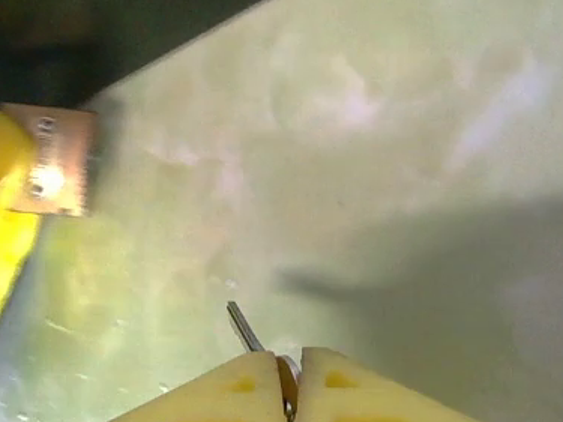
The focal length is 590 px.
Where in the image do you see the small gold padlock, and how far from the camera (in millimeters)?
[53,164], 157 millimeters

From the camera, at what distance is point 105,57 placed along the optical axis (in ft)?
0.487

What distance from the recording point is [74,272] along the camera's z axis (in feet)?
0.572

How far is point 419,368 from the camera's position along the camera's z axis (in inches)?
4.06

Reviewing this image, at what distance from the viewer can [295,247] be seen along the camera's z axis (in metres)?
0.123

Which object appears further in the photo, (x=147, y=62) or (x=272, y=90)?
(x=147, y=62)

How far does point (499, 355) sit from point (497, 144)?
0.034 m

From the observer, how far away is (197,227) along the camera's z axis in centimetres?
14.2

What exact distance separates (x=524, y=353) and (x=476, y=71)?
0.047 m

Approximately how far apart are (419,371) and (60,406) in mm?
113

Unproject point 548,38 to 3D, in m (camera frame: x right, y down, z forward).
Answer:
(0.044, -0.028, 0.093)

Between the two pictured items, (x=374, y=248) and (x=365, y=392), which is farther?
(x=374, y=248)

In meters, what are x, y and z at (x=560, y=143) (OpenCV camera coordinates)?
(0.044, -0.011, 0.091)

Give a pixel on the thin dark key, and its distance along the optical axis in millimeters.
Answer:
[242,325], 127 millimeters

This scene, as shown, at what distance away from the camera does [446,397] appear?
0.099 meters

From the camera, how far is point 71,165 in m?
0.158

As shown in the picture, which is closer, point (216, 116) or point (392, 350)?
point (392, 350)

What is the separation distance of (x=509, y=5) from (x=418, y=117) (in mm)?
25

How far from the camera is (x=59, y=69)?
0.489 feet
